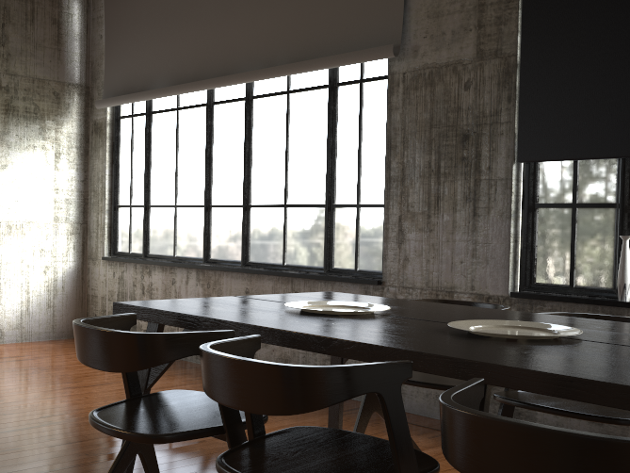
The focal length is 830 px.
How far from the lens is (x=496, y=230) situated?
594 centimetres

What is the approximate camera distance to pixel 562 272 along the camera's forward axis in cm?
570

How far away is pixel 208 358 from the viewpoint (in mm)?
2785

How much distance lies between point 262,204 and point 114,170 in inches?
104

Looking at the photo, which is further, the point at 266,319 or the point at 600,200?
the point at 600,200

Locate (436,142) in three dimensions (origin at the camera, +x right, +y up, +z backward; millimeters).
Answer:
(903, 699, -6316)

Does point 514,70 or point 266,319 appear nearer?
point 266,319

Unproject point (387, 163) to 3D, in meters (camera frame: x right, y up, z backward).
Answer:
(0.57, 0.58, -6.65)

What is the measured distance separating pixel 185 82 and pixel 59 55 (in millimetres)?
2129

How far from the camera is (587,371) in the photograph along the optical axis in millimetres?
2558

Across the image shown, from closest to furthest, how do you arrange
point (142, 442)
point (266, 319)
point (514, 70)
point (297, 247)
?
1. point (142, 442)
2. point (266, 319)
3. point (514, 70)
4. point (297, 247)

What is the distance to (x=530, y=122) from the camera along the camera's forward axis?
579 cm

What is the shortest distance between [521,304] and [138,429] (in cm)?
325

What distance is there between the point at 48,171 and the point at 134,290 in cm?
178

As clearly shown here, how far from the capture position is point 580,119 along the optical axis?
18.1 ft

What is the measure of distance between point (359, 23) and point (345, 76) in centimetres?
49

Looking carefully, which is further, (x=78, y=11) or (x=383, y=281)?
(x=78, y=11)

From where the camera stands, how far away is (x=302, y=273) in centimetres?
730

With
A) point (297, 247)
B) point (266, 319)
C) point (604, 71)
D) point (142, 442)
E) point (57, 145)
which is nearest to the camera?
point (142, 442)

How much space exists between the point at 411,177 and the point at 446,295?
950 millimetres

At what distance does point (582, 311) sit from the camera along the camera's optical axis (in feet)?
18.0

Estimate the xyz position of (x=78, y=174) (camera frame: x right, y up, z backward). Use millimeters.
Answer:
(-2837, 741, -9871)

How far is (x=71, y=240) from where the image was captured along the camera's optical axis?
9818mm
